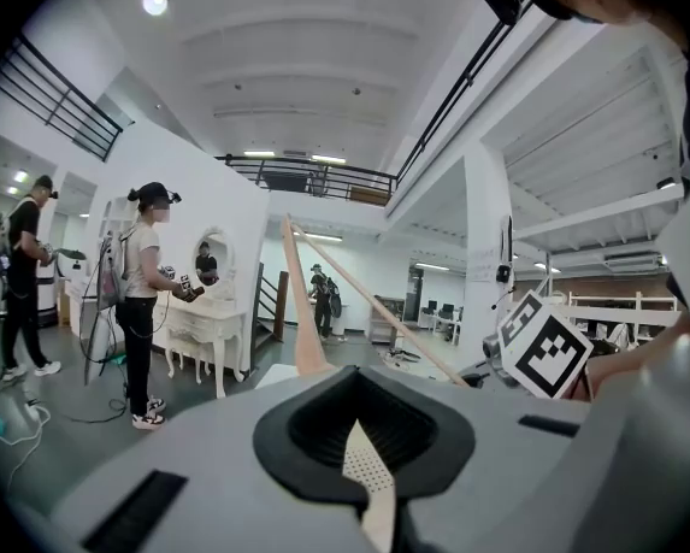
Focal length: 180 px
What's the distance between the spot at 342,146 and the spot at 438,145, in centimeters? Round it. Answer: 539 centimeters
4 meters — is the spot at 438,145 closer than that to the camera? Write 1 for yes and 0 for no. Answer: 1
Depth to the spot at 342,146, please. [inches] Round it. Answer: 223 inches
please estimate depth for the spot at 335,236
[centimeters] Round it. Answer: 452 centimeters
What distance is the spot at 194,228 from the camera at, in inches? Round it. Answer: 68 inches
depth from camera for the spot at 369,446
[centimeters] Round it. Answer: 35 centimeters
